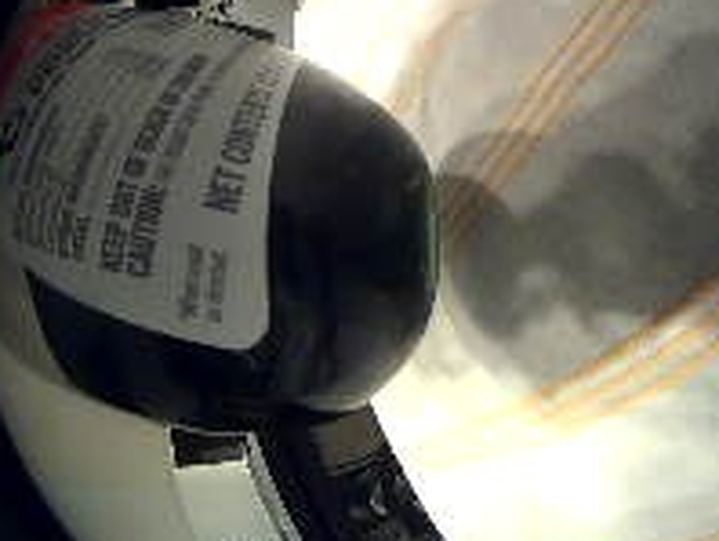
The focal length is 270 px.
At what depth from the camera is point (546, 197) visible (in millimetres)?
50

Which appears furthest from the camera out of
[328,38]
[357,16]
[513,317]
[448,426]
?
[328,38]

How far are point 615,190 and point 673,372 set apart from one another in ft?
0.13

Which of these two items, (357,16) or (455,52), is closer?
(455,52)

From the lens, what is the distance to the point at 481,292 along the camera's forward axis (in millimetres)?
71

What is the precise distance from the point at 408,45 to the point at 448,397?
147mm

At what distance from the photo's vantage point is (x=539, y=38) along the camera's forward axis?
0.146 ft

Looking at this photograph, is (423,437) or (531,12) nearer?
(531,12)

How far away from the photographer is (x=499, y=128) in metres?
0.06

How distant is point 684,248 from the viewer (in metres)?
0.03

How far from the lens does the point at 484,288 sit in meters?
0.07

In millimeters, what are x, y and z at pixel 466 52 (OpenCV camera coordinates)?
(30, -73, 69)

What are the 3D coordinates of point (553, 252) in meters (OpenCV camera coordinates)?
(0.042, -0.003, 0.050)

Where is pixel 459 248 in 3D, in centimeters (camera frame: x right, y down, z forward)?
(2.9, -0.6, 7.8)

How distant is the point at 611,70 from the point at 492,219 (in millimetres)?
48

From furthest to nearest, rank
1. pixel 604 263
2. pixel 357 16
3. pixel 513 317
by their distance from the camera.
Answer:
1. pixel 357 16
2. pixel 513 317
3. pixel 604 263

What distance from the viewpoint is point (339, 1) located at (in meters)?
0.22

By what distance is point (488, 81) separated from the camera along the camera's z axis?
62 millimetres

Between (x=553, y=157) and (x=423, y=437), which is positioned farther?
(x=423, y=437)

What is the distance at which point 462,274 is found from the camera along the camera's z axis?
7.7 cm

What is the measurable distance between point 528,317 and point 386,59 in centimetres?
13.7
